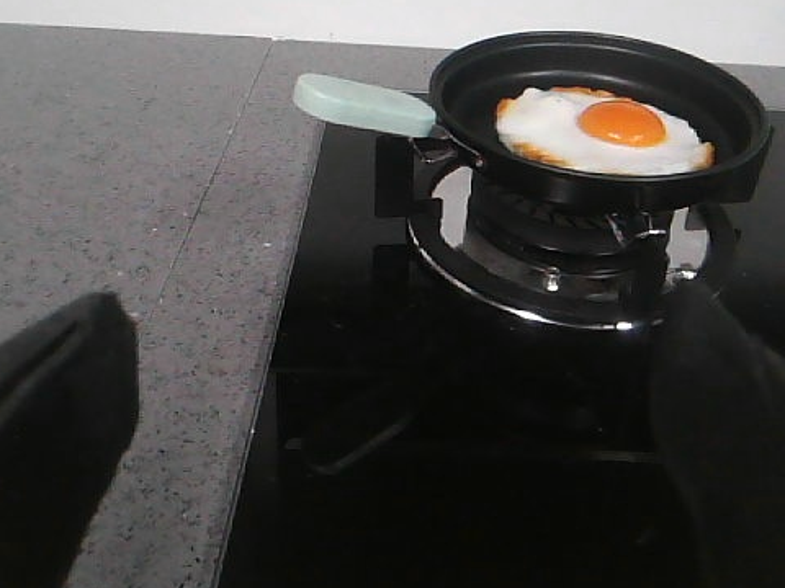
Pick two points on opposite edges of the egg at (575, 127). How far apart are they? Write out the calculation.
Actual size ≈ 10.9 cm
Edge pixels: (495, 114), (713, 151)
Apparent size = √((713 - 495)² + (151 - 114)²) = 221 px
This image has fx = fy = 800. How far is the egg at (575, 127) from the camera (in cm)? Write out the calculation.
Depth = focal length × actual size / apparent size = 800 × 10.9 / 221 = 39.5 cm
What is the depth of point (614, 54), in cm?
47.3
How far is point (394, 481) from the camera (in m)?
0.302
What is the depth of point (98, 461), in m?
0.092
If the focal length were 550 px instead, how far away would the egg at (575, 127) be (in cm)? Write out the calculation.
Depth = focal length × actual size / apparent size = 550 × 10.9 / 221 = 27.1 cm
